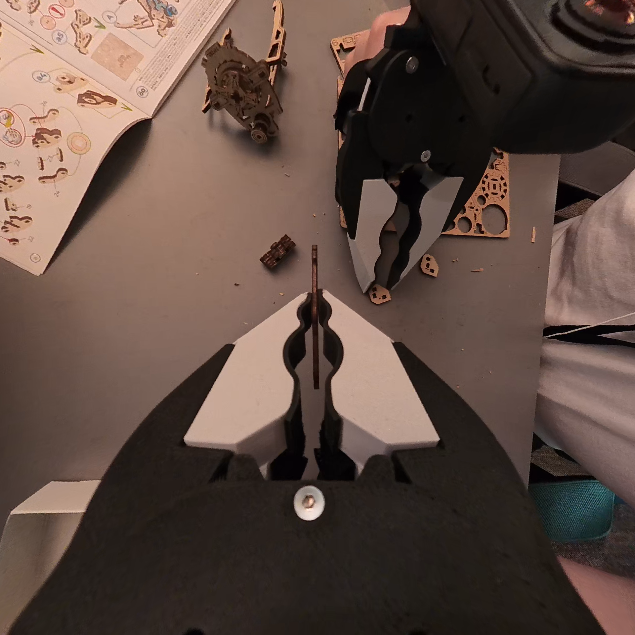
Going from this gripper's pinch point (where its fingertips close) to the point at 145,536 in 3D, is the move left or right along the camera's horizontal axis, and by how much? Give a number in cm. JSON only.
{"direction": "left", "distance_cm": 2.9}

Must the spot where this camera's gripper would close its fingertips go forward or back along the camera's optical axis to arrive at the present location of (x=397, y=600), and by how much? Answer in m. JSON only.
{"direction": "back", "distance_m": 0.113}

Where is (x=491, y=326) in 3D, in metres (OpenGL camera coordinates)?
(0.176, -0.010, -0.270)

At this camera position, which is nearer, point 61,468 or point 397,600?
point 397,600

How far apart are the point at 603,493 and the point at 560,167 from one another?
0.523 meters

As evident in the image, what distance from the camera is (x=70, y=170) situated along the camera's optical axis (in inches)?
7.51

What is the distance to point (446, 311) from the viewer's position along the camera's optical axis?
0.856 ft

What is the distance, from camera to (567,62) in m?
0.063

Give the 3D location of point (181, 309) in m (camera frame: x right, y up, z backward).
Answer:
(-0.110, 0.007, -0.215)

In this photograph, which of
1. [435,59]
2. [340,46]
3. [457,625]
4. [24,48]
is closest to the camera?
[457,625]

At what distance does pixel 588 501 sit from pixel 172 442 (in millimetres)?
640

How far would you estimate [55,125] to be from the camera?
0.186 meters

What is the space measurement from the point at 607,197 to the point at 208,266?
38.2 centimetres

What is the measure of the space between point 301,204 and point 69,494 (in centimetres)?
27.6

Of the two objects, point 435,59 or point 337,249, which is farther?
point 337,249

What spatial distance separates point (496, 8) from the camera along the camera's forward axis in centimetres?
7.5

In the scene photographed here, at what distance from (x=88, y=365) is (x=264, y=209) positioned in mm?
184

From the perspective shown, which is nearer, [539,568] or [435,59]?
[539,568]

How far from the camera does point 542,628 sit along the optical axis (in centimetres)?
3.7

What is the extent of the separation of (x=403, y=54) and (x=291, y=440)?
25.6 cm

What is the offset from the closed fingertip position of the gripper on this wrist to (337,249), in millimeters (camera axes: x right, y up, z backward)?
(19, 47, -89)

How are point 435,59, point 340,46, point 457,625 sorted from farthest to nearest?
point 340,46 → point 435,59 → point 457,625

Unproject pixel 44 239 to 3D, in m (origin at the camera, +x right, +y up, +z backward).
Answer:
(-0.200, 0.057, -0.194)

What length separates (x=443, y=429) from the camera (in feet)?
0.219

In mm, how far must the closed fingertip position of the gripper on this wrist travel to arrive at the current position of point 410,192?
107

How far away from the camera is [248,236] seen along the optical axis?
22.7 cm

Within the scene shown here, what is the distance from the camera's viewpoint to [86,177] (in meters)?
0.192
